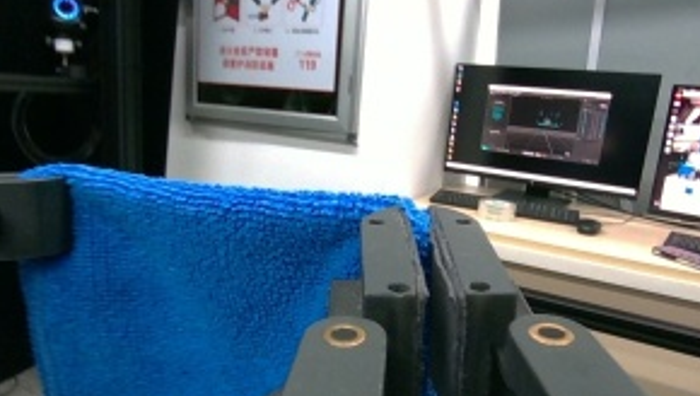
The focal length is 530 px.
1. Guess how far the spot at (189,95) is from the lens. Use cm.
Approximately 172.1 centimeters
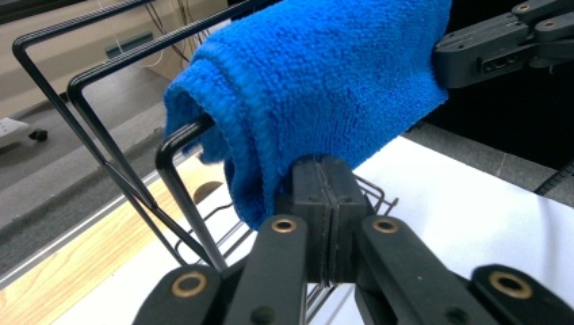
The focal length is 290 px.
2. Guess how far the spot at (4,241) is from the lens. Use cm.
Approximately 104.7 centimeters
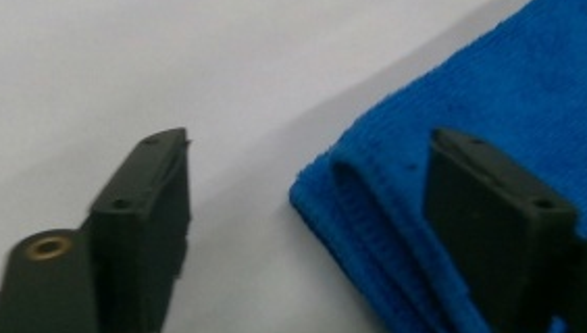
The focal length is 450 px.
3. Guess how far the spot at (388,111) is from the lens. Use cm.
Approximately 12.5 centimeters
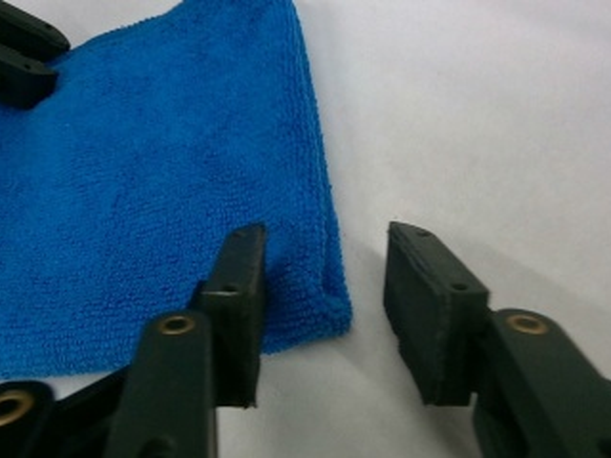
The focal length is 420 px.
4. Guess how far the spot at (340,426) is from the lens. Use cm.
Approximately 10.5 centimeters
